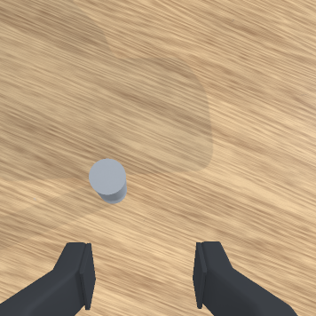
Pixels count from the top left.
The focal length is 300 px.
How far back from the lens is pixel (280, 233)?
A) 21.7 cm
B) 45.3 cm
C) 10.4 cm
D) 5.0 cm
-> A
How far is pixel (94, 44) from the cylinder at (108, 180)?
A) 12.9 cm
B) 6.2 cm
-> A
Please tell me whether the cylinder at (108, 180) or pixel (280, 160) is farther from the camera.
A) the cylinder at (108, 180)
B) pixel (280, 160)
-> B
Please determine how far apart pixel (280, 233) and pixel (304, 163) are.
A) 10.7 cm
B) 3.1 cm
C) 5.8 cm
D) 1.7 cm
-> C
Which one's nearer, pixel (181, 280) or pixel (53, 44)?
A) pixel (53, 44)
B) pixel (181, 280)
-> B
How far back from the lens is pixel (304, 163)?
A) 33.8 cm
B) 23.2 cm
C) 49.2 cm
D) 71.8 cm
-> B
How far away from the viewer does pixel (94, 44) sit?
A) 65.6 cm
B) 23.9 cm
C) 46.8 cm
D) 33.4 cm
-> B
